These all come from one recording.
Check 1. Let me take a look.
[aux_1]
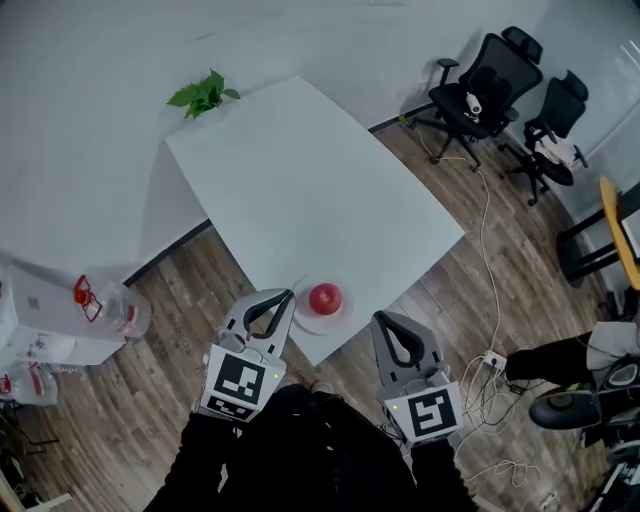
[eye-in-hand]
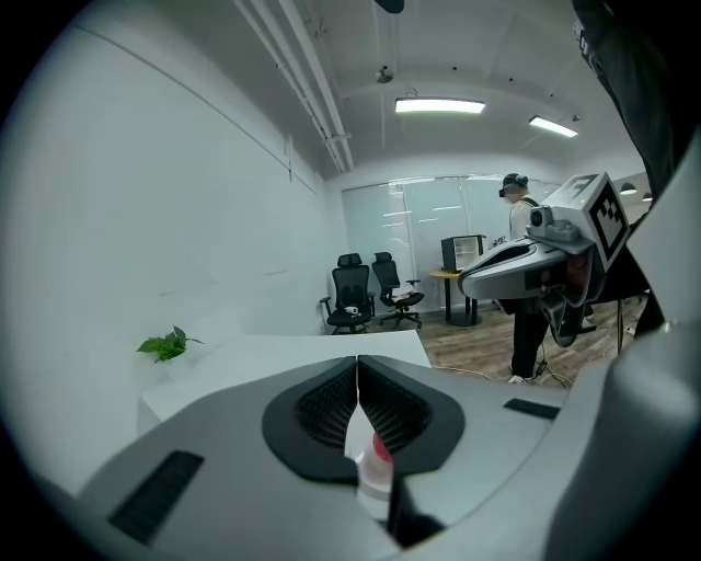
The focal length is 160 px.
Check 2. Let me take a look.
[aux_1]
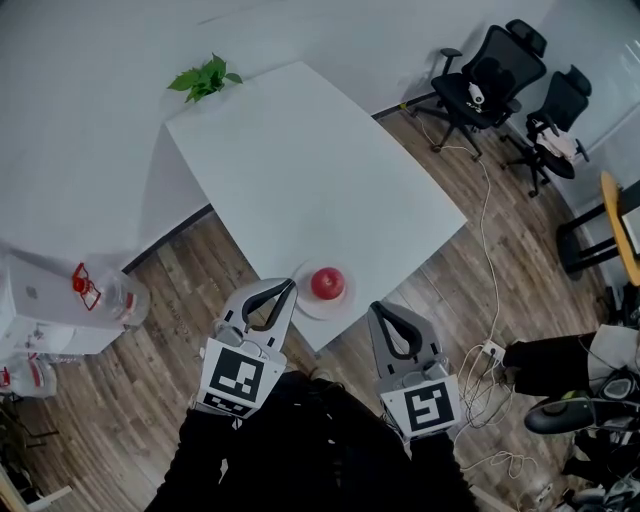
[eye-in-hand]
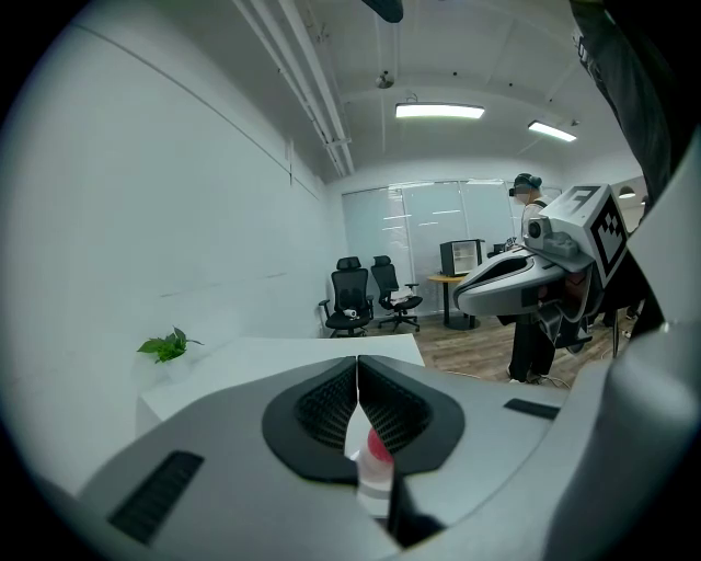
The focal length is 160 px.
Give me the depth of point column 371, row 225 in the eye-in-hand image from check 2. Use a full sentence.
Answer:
From the lens, point column 371, row 225 in the eye-in-hand image from check 2 is about 9.3 feet away.
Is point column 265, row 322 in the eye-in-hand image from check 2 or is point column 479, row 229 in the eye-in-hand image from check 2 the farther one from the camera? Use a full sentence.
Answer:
Of point column 265, row 322 in the eye-in-hand image from check 2 and point column 479, row 229 in the eye-in-hand image from check 2, the one sitting further away is point column 479, row 229 in the eye-in-hand image from check 2.
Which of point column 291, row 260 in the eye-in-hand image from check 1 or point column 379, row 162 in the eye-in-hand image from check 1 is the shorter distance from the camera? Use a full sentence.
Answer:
When point column 291, row 260 in the eye-in-hand image from check 1 and point column 379, row 162 in the eye-in-hand image from check 1 are compared by distance to the camera, the closer is point column 291, row 260 in the eye-in-hand image from check 1.
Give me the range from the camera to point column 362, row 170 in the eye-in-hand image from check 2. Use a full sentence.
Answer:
Seen from the camera, point column 362, row 170 in the eye-in-hand image from check 2 lies at a depth of 8.9 feet.
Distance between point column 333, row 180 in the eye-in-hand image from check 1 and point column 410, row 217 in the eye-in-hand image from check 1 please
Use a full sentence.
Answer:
distance from point column 333, row 180 in the eye-in-hand image from check 1 to point column 410, row 217 in the eye-in-hand image from check 1 is roughly 5.1 feet
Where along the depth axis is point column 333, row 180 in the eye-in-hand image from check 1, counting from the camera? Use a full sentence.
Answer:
The camera is separated from point column 333, row 180 in the eye-in-hand image from check 1 by 9.1 feet.
